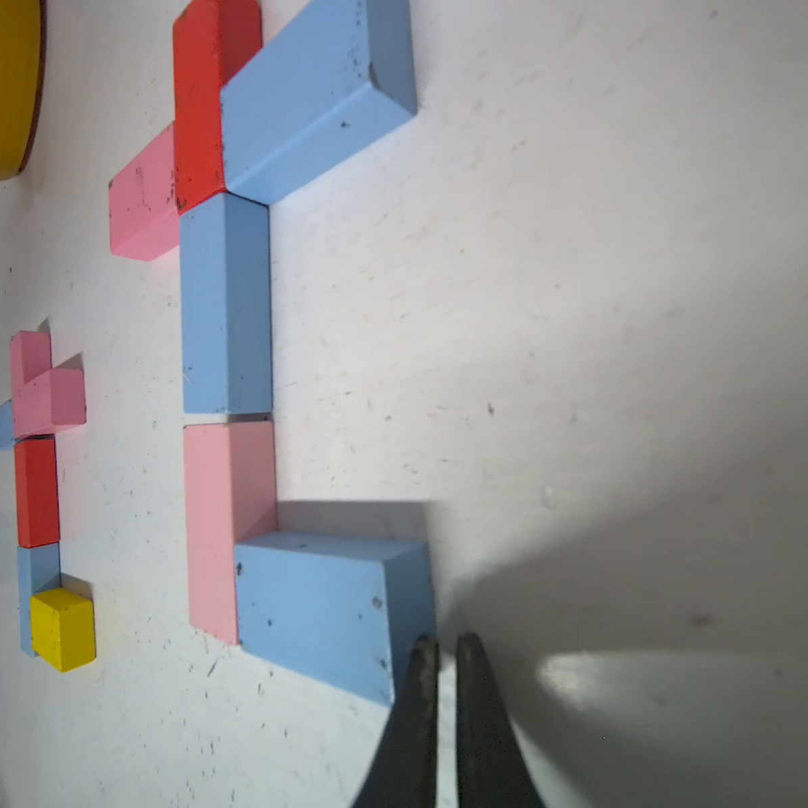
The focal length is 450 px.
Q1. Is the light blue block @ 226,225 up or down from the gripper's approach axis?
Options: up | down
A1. up

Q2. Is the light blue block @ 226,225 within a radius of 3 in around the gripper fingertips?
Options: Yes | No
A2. No

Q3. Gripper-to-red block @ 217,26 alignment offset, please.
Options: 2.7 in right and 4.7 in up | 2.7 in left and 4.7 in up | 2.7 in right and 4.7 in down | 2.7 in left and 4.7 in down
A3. 2.7 in left and 4.7 in up

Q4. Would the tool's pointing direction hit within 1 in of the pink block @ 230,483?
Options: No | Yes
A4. No

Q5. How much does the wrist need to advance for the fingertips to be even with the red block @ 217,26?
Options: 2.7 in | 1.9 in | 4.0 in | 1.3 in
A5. 4.0 in

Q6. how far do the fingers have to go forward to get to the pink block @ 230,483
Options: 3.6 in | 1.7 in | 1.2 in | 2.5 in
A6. 1.7 in

